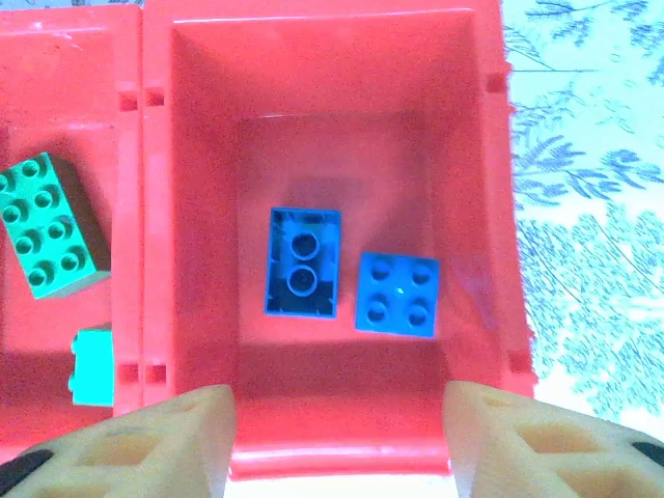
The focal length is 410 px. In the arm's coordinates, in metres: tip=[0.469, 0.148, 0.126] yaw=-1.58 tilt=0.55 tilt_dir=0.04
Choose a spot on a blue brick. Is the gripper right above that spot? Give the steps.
Blue brick: at (305, 236)
Where the gripper would land: (345, 345)
Gap right in the image ≈ -0.016 m
Gap up in the image ≈ 0.052 m
Image right, in the arm's axes = (cos(yaw), sin(yaw)) = (cos(-1.58), sin(-1.58)) = (-0.009, -1.000)
Image up, in the arm's axes = (-sin(yaw), cos(yaw)) = (1.000, -0.009)
Move = gap right × image right + gap up × image up = -0.016 × (-0.009, -1.000) + 0.052 × (1.000, -0.009) = (0.052, 0.016) m
Goal = tip + move = (0.469, 0.148) + (0.052, 0.016) = (0.521, 0.164) m
Distance to move = √(0.052² + 0.016²) = 0.054 m
Lined up (within 0.02 m)? 0.054 ≥ 0.02, so no
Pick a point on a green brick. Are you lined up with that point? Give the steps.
Green brick: at (56, 238)
Where the gripper would land: (345, 345)
Gap right in the image ≈ -0.132 m
Gap up in the image ≈ 0.054 m
Image right, in the arm's axes = (cos(yaw), sin(yaw)) = (cos(-1.58), sin(-1.58)) = (-0.009, -1.000)
Image up, in the arm's axes = (-sin(yaw), cos(yaw)) = (1.000, -0.009)
Move = gap right × image right + gap up × image up = -0.132 × (-0.009, -1.000) + 0.054 × (1.000, -0.009) = (0.055, 0.132) m
Goal = tip + move = (0.469, 0.148) + (0.055, 0.132) = (0.524, 0.280) m
Distance to move = √(0.055² + 0.132²) = 0.143 m
Lined up (within 0.02 m)? 0.143 ≥ 0.02, so no
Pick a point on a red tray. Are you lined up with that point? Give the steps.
Red tray: at (365, 109)
Where the gripper would land: (345, 345)
Gap right in the image ≈ 0.013 m
Gap up in the image ≈ 0.116 m
Image right, in the arm's axes = (cos(yaw), sin(yaw)) = (cos(-1.58), sin(-1.58)) = (-0.009, -1.000)
Image up, in the arm's axes = (-sin(yaw), cos(yaw)) = (1.000, -0.009)
Move = gap right × image right + gap up × image up = 0.013 × (-0.009, -1.000) + 0.116 × (1.000, -0.009) = (0.116, -0.014) m
Goal = tip + move = (0.469, 0.148) + (0.116, -0.014) = (0.585, 0.134) m
Distance to move = √(0.116² + (-0.014)²) = 0.117 m
Lined up (within 0.02 m)? 0.117 ≥ 0.02, so no
